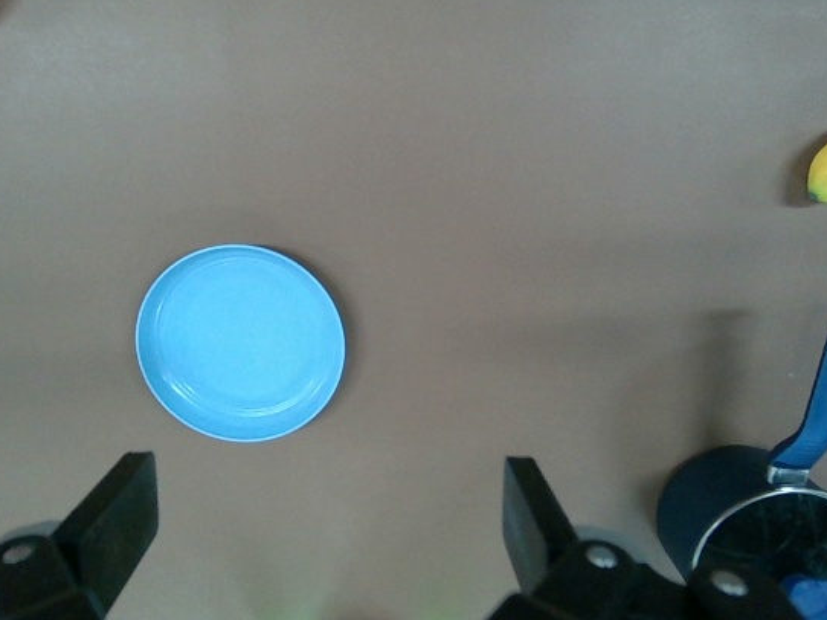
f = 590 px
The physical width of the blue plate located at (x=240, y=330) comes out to 20.1 cm.
